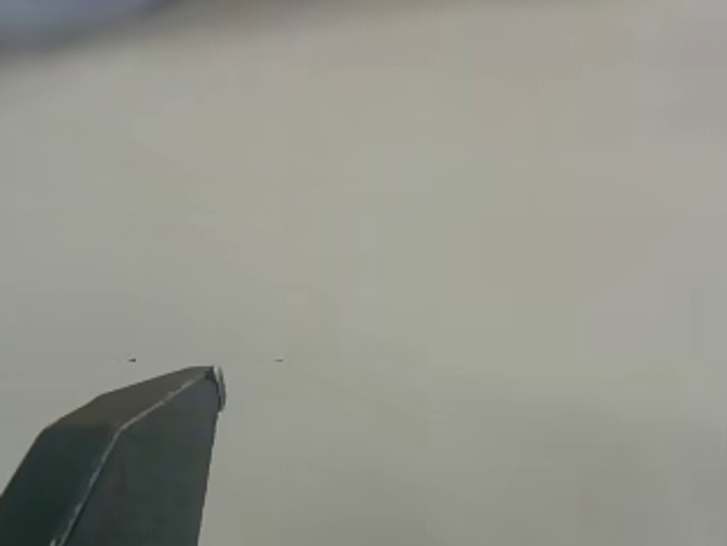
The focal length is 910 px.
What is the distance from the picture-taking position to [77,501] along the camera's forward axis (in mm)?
66

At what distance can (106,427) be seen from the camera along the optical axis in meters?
0.074

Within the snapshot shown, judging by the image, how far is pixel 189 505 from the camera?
0.297ft

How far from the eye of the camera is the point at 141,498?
0.077 metres

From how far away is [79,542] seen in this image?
0.216 ft

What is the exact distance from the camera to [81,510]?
6.6cm

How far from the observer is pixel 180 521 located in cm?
8.8
